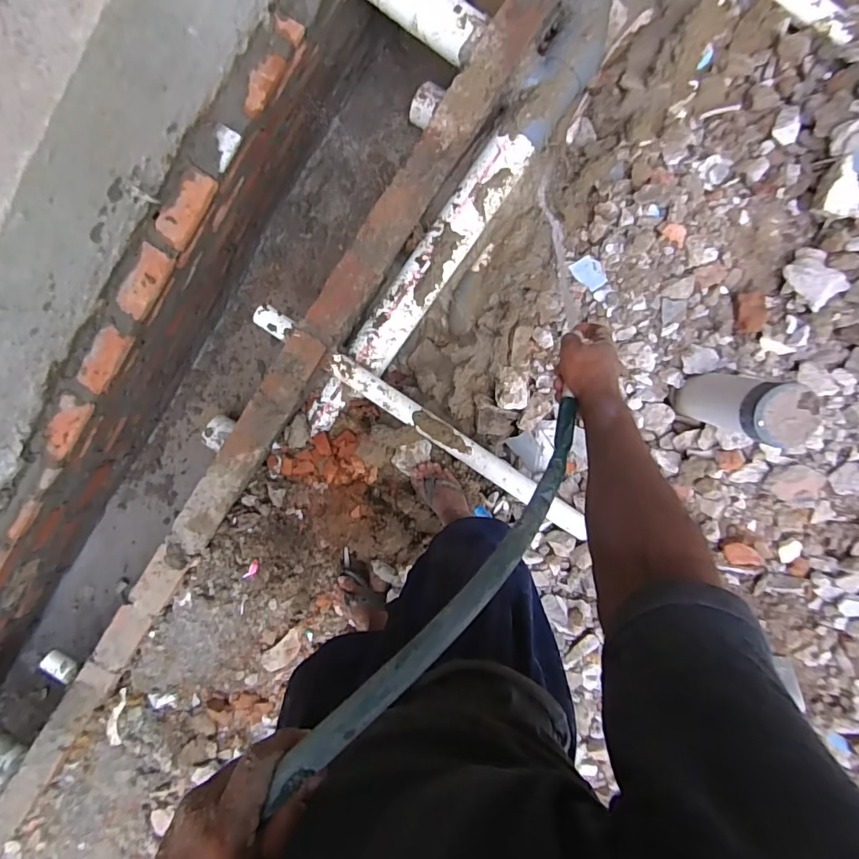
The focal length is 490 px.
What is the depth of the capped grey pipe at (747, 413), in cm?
104.7
